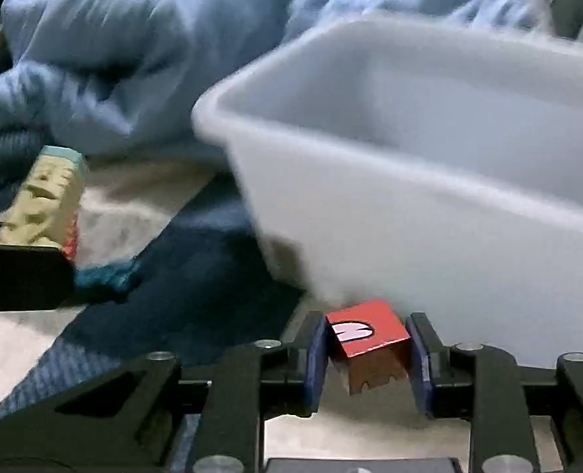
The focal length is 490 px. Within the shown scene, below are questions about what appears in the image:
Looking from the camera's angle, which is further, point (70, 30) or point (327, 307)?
point (70, 30)

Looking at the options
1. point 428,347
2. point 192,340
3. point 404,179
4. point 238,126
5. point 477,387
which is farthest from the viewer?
point 192,340

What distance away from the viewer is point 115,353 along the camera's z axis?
0.28 meters

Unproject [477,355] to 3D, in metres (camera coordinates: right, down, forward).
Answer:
(0.037, 0.025, 0.093)

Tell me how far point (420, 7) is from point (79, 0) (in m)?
0.32

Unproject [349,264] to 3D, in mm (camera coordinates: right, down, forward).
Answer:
(33, 16, 280)

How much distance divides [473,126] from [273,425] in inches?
10.01

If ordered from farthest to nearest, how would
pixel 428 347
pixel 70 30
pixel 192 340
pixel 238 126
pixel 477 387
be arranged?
pixel 70 30, pixel 192 340, pixel 238 126, pixel 428 347, pixel 477 387

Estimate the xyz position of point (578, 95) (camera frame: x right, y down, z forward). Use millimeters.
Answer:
(188, -93, 277)

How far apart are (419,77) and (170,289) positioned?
239 mm

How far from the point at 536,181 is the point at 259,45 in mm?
246

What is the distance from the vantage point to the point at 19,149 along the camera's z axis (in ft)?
1.49

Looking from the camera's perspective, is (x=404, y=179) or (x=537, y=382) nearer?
(x=537, y=382)

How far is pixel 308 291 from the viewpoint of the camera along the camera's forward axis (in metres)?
0.33

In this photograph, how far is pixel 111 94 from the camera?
0.44 metres

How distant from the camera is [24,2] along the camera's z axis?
57.0 cm

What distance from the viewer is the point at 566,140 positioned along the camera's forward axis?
0.30 m

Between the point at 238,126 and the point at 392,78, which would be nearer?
the point at 238,126

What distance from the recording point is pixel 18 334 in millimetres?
287

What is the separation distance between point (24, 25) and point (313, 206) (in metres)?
0.56

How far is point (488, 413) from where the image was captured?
0.07 m

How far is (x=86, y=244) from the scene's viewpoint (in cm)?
37.6

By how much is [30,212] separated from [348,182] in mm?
142
